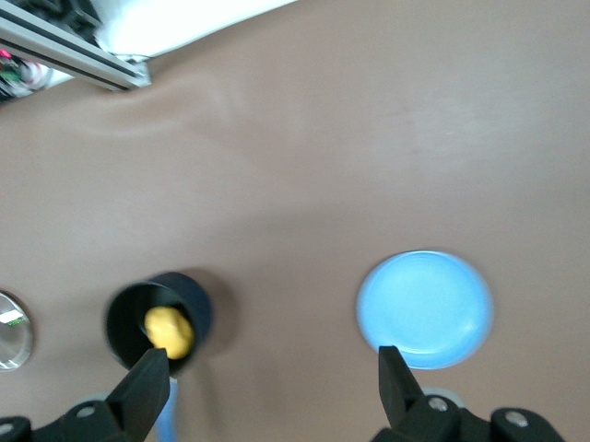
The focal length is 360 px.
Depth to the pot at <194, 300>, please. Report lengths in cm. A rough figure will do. about 60 centimeters
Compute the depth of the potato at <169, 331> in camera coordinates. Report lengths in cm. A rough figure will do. about 61 centimeters
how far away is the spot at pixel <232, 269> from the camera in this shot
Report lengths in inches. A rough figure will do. about 25 inches
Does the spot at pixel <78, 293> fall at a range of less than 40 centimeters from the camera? no
